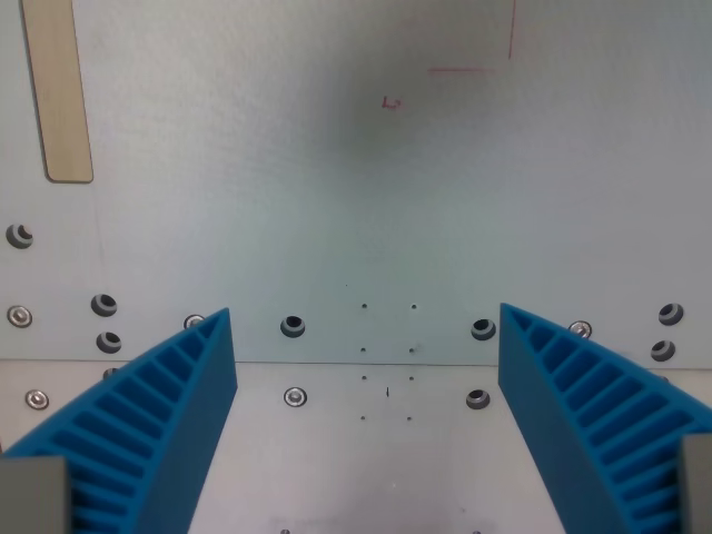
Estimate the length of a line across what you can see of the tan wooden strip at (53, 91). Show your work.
Real span ≈ 3.0 cm
Edge pixels: (35, 93), (82, 88)
Span in pixels = √((82 − 35)² + (93 − 88)²) = 47 px
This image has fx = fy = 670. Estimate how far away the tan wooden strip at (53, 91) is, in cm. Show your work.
Depth = focal length × real span / span in pixels = 670 × 3.0 / 47 = 42.8 cm
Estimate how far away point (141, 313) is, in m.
0.50
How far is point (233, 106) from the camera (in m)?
0.43
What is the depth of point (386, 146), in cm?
44.8
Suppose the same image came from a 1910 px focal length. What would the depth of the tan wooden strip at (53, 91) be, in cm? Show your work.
Depth = focal length × real span / span in pixels = 1910 × 3.0 / 47 = 121.9 cm
